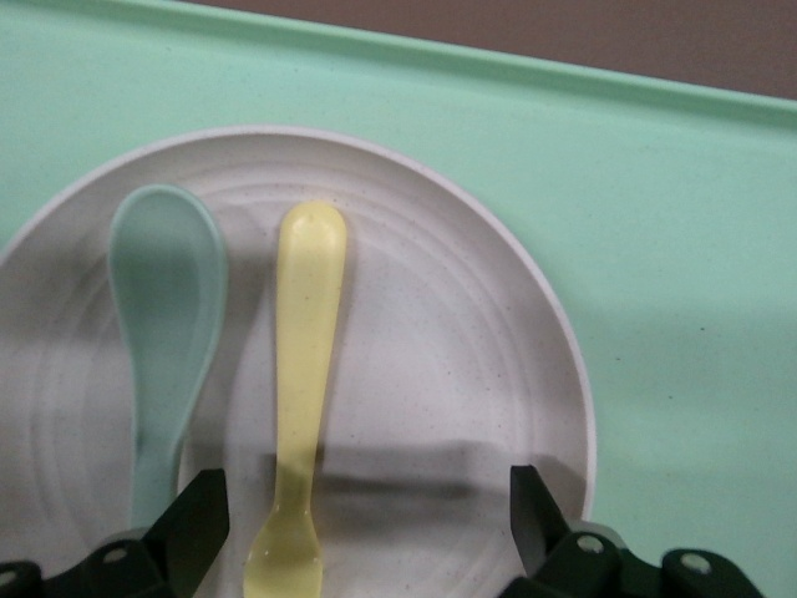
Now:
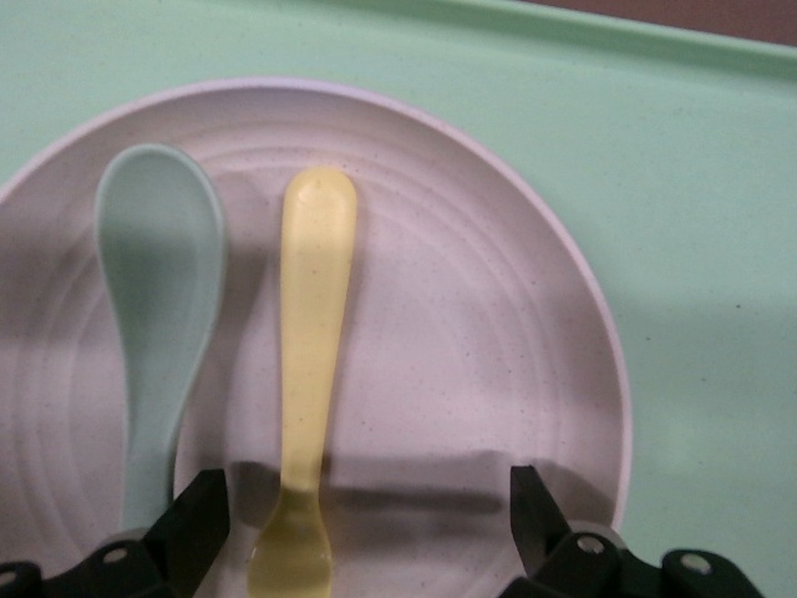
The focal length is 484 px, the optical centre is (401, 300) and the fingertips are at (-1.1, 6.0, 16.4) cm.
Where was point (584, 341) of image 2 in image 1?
[554, 363]
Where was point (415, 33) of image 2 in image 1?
[402, 78]
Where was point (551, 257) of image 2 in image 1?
[522, 285]
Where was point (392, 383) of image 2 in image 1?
[379, 399]
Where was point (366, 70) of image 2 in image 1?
[357, 112]
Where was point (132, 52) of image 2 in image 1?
[143, 96]
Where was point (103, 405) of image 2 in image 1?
[115, 413]
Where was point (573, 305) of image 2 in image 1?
[543, 330]
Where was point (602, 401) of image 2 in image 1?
[569, 412]
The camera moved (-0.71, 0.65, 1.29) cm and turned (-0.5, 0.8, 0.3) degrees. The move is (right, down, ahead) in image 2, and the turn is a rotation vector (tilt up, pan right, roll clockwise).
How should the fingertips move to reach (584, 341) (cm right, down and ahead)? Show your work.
Match in image 1: (554, 363)
Lens distortion: small
Corrected for the turn = (554, 363) rotated by (0.5, -0.8, -0.3) degrees = (547, 358)
Parallax in x = 547 − 584 = -37 px
Pixels from centre = 547 − 401 = 146 px
Depth = (focal length × move right − pixels from centre × move ahead) ÷ parallax = (484 × (-0.71) − 146 × 1.29) ÷ (-37) = (-343.64 − 188.34) ÷ (-37) = -531.98 ÷ (-37) = 14.4 cm
Right of the camera = (x − centre x) × depth ÷ focal length = (584 − 401) × 14.4 ÷ 484 = 5.4 cm
Down from the camera = (y − centre y) × depth ÷ focal length = (341 − 300) × 14.4 ÷ 484 = 1.2 cm
Offset = (right, down, depth) − fingertips = (5.4, 1.2, 14.4) − (-1.1, 6.0, 16.4) = (6.5, -4.8, -2.0) cm
Would the fingertips close on that exact spot? no
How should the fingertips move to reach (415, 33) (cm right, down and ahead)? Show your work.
Match in image 1: (402, 78)
Lens distortion: small
Corrected for the turn = (402, 78) rotated by (0.5, -0.8, -0.3) degrees = (394, 73)
Parallax in y = 73 − 33 = 40 px
Pixels from centre = 73 − 300 = -227 px
Depth = (focal length × move down − pixels from centre × move ahead) ÷ parallax = (484 × 0.65 − (-227) × 1.29) ÷ 40 = (314.6 − (-292.83)) ÷ 40 = 607.43 ÷ 40 = 15.2 cm
Right of the camera = (x − centre x) × depth ÷ focal length = (415 − 401) × 15.2 ÷ 484 = 0.4 cm
Down from the camera = (y − centre y) × depth ÷ focal length = (33 − 300) × 15.2 ÷ 484 = -8.4 cm
Offset = (right, down, depth) − fingertips = (0.4, -8.4, 15.2) − (-1.1, 6.0, 16.4) = (1.5, -14.4, -1.2) cm
Would the fingertips close on that exact spot? no
